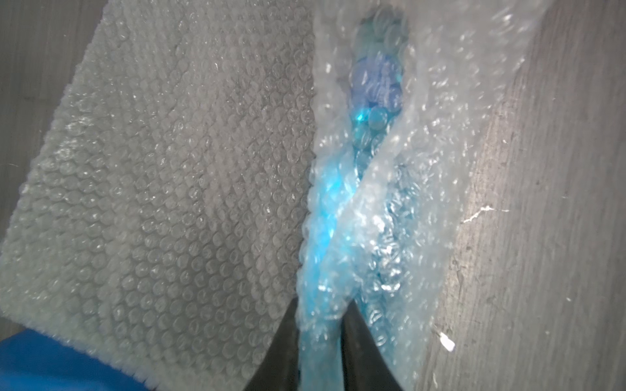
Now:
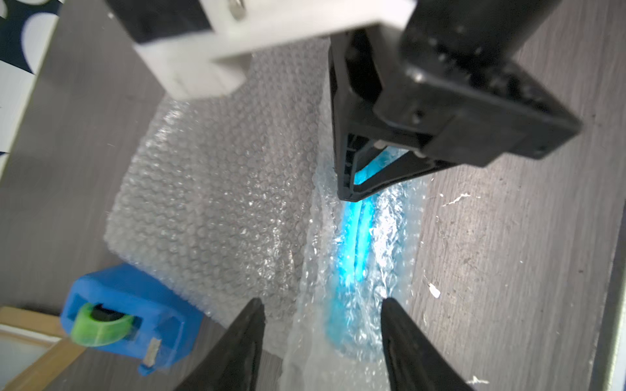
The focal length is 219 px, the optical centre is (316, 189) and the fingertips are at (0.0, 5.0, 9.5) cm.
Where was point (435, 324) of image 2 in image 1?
[449, 385]
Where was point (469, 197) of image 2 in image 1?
[492, 211]
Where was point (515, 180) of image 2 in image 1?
[559, 183]
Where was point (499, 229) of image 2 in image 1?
[536, 255]
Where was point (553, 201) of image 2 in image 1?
[615, 212]
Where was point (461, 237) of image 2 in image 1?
[482, 267]
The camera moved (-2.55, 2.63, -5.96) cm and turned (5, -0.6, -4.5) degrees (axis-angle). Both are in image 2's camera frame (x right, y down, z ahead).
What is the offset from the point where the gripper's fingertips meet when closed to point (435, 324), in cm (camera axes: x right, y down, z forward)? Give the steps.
Match in image 1: (449, 385)
Lens distortion: small
Without the rotation = (449, 385) rotated by (-5, 0.6, 4.5) degrees = (446, 435)
Parallax in y = 435 − 324 = 111 px
Pixels from centre = 435 − 189 = 246 px
Depth = (focal length × move down − pixels from centre × move ahead) / parallax = (219 × 2.63 − 246 × (-5.96)) / 111 = (575.97 − (-1466.16)) / 111 = 2042.13 / 111 = 18.4 cm
Right of the camera ≈ 9.9 cm
Down from the camera ≈ 10.5 cm
Offset = (right, down, depth) − fingertips = (9.9, 10.5, 18.4) − (0.0, 5.0, 9.5) = (9.9, 5.5, 8.9) cm
Between the fingers? no
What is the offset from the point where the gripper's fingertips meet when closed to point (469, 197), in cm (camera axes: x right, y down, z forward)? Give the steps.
Match in image 1: (492, 211)
Lens distortion: small
Without the rotation = (492, 211) rotated by (-5, 0.6, 4.5) degrees = (496, 245)
Parallax in y = 245 − 197 = 48 px
Pixels from centre = 245 − 189 = 56 px
Depth = (focal length × move down − pixels from centre × move ahead) / parallax = (219 × 2.63 − 56 × (-5.96)) / 48 = (575.97 − (-333.76)) / 48 = 909.73 / 48 = 19.0 cm
Right of the camera = (x − centre x) × depth / focal length = (469 − 316) × 19.0 / 219 = 13.3 cm
Down from the camera = (y − centre y) × depth / focal length = (197 − 189) × 19.0 / 219 = 0.7 cm
Offset = (right, down, depth) − fingertips = (13.3, 0.7, 19.0) − (0.0, 5.0, 9.5) = (13.3, -4.3, 9.5) cm
Between the fingers? no
